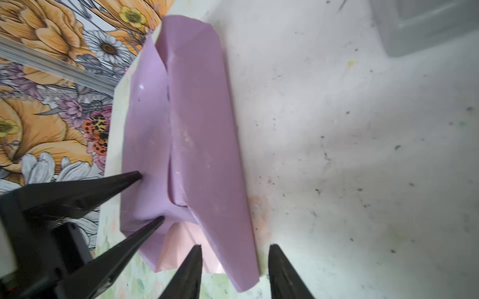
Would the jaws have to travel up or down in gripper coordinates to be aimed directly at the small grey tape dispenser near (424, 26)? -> up
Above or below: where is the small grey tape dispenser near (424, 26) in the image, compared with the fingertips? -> above
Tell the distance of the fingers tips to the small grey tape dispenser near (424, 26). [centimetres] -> 15.6 centimetres
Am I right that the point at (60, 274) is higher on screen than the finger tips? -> no
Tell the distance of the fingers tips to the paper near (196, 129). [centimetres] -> 9.8 centimetres
